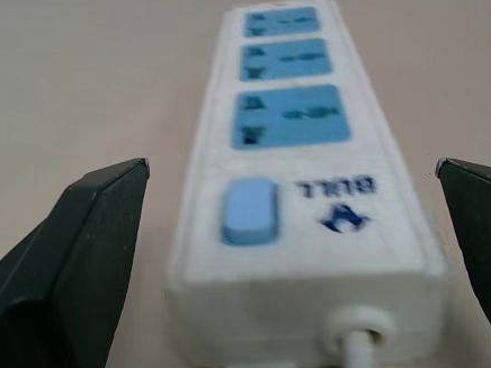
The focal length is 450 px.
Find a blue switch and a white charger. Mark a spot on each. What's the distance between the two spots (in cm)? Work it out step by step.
Blue switch: pixel (251, 198), depth ~ 9.8 cm
White charger: pixel (309, 261), depth ~ 8.6 cm
Difference across the image ~ 1.5 cm
Depth difference = 9.8 - 8.6 = 1.2 cm
Total distance = sqrt(difference across the image**2 + depth difference**2) = sqrt(1.5**2 + 1.2**2) = 1.9 cm
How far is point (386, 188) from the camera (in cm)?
10.0
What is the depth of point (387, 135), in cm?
11.8
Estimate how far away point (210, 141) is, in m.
0.13
